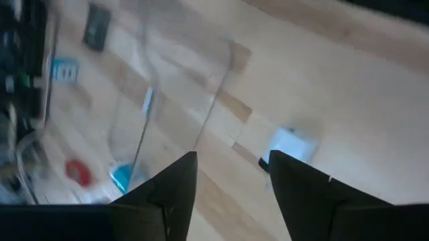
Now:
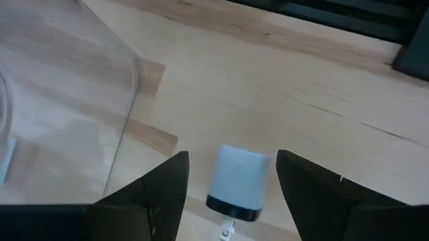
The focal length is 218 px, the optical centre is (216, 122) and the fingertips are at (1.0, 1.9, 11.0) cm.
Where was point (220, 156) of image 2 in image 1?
[275, 136]
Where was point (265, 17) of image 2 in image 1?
[350, 16]
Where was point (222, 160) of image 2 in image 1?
[276, 139]
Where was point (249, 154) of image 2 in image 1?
[296, 140]
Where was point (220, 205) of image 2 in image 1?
[267, 167]
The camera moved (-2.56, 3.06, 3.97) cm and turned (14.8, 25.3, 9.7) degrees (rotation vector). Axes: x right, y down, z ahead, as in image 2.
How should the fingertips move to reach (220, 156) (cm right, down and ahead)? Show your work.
Match in image 1: (275, 136)
Lens distortion: small
Without the rotation = (275, 136) rotated by (-14.8, -25.3, -9.7) degrees = (184, 192)
Parallax in x = 184 - 220 = -36 px
Pixels from centre = 184 - 216 = -32 px
Depth = (focal length * move right - pixels from centre * move ahead) / parallax = (218 * (-2.56) - (-32) * 3.97) / (-36) = (-558.08 - (-127.04)) / (-36) = -431.04 / (-36) = 12.0 cm
Right of the camera = (x - centre x) * depth / focal length = (220 - 216) * 12.0 / 218 = 0.2 cm
Down from the camera = (y - centre y) * depth / focal length = (156 - 122) * 12.0 / 218 = 1.9 cm
Offset = (right, down, depth) - fingertips = (0.2, 1.9, 12.0) - (1.0, 1.9, 11.0) = (-0.8, 0.0, 1.0) cm
Between the fingers? maybe
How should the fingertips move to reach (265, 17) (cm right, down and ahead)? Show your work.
Match in image 1: (350, 16)
Lens distortion: small
Without the rotation = (350, 16) rotated by (-14.8, -25.3, -9.7) degrees = (224, 79)
Parallax in y = 79 - 17 = 62 px
Pixels from centre = 79 - 122 = -43 px
Depth = (focal length * move down - pixels from centre * move ahead) / parallax = (218 * 3.06 - (-43) * 3.97) / 62 = (667.08 - (-170.71)) / 62 = 837.79 / 62 = 13.5 cm
Right of the camera = (x - centre x) * depth / focal length = (265 - 216) * 13.5 / 218 = 3.0 cm
Down from the camera = (y - centre y) * depth / focal length = (17 - 122) * 13.5 / 218 = -6.5 cm
Offset = (right, down, depth) - fingertips = (3.0, -6.5, 13.5) - (1.0, 1.9, 11.0) = (2.0, -8.4, 2.5) cm
Between the fingers? no
